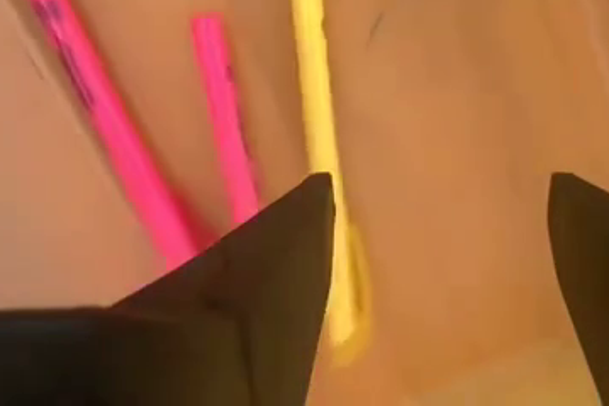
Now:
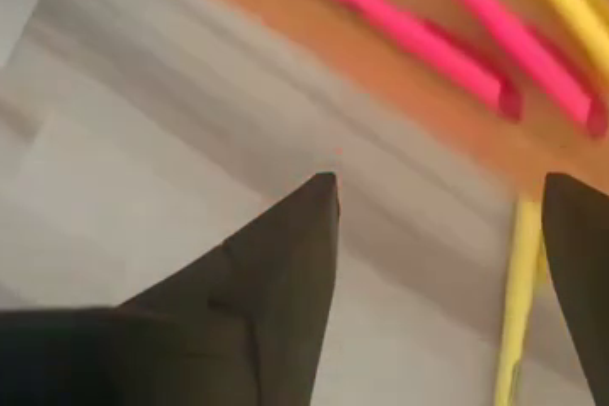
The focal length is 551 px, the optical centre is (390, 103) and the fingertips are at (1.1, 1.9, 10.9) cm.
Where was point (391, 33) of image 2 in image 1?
[137, 198]
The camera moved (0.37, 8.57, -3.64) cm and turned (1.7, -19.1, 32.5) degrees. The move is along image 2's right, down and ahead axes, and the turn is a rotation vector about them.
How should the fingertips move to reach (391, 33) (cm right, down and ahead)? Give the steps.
Same point in image 1: (137, 198)
Lens distortion: small
With the camera's turn undone = (137, 198) rotated by (-1.7, 19.1, -32.5) degrees = (413, 272)
Disparity in y = 272 − 33 = 239 px
Pixels from centre = 272 − 103 = 169 px
Depth = (focal length × move down − pixels from centre × move ahead) / disparity = (551 × 8.57 − 169 × (-3.64)) / 239 = (4722.07 − (-615.16)) / 239 = 5337.23 / 239 = 22.3 cm
Right of the camera = (x − centre x) × depth / focal length = (391 − 390) × 22.3 / 551 = 0.0 cm
Down from the camera = (y − centre y) × depth / focal length = (33 − 103) × 22.3 / 551 = -2.8 cm
From the fingertips = (right, down, depth) − fingertips = (0.0, -2.8, 22.3) − (1.1, 1.9, 10.9) = (-1.1, -4.7, 11.4) cm
Would the fingertips close on that exact spot? no
